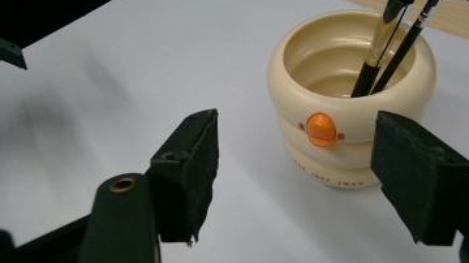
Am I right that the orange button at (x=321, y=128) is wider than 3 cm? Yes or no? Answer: no
